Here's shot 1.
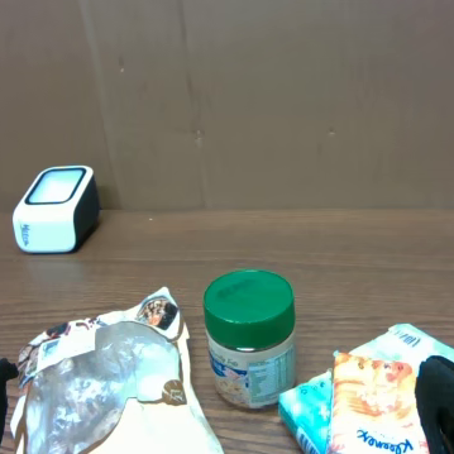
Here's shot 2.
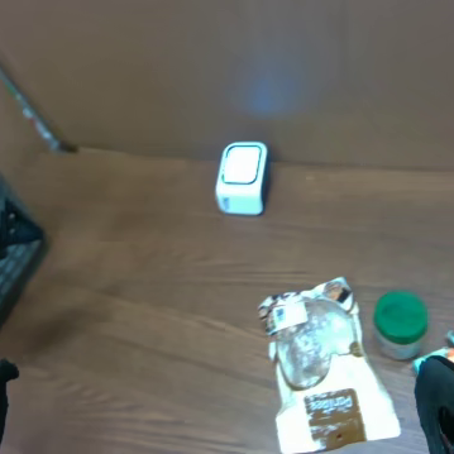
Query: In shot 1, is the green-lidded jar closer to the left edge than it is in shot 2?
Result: yes
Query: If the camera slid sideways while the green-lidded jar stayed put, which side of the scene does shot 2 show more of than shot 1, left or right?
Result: left
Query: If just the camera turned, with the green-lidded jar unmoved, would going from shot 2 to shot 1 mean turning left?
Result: no
